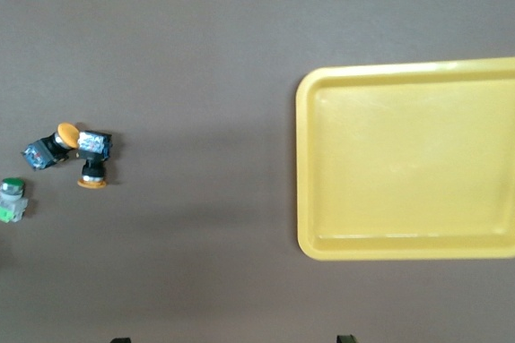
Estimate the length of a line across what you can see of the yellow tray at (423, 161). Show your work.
True span ≈ 26.5 cm
Edge pixels: (418, 63), (421, 258)
Apparent span = √((421 - 418)² + (258 - 63)²) = 195 px
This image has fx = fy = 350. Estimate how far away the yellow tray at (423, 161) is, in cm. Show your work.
Depth = focal length · true span / apparent span = 350 · 26.5 / 195 = 47.6 cm
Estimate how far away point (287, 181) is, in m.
0.502
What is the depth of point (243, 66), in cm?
45.3
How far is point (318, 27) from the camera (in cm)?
43.0
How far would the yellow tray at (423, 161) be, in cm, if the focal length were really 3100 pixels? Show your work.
Depth = focal length · true span / apparent span = 3100 · 26.5 / 195 = 421.3 cm
